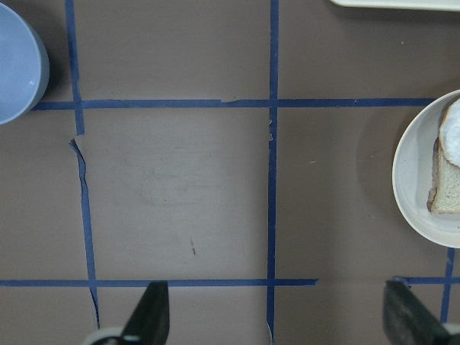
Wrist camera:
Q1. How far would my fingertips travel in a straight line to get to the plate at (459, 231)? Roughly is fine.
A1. 16 inches

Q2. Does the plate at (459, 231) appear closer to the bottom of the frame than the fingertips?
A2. no

